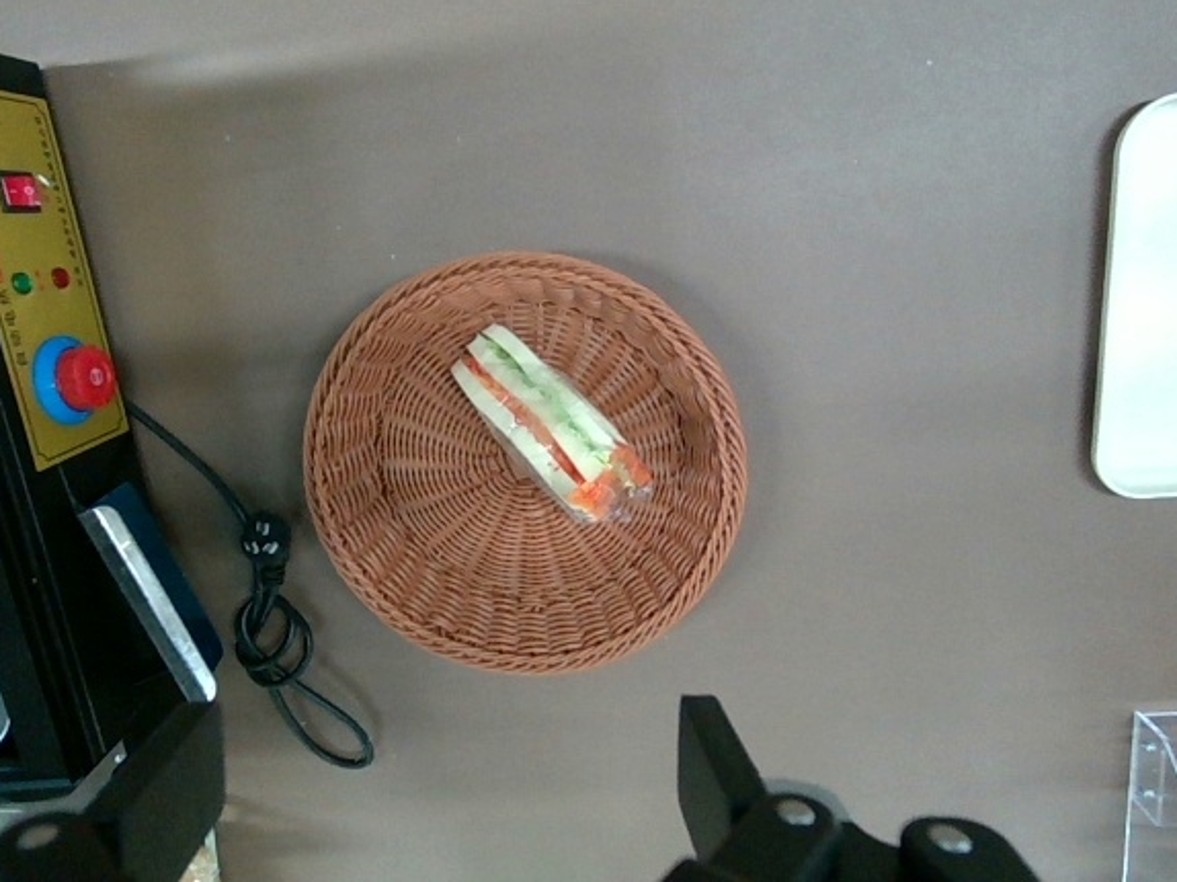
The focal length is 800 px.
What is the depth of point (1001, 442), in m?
0.551
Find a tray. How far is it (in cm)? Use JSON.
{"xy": [1157, 288], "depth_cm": 51.4}
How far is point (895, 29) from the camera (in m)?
0.495
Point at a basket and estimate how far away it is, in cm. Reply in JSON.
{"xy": [417, 513], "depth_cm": 58.2}
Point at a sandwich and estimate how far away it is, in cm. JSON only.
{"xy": [548, 427], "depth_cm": 46.4}
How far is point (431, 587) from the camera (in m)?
0.578
